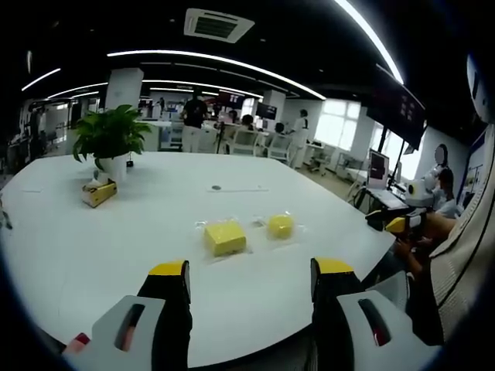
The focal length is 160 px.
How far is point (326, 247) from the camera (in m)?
0.45
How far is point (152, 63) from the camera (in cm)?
344.5
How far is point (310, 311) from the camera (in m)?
0.25
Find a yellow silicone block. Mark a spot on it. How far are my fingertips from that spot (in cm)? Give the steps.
Where the fingertips would meet: at (247, 248), depth ≈ 12.4 cm
Yellow silicone block: at (224, 237), depth ≈ 37.2 cm
Ahead = object depth − fingertip depth = 37.2 − 12.4 = 24.8 cm
Right of the fingertips ≈ -5.8 cm
Down from the fingertips ≈ 7.3 cm
Distance = √(ahead² + right² + down²) = √(24.8² + (-5.8)² + 7.3²) = 26.5 cm
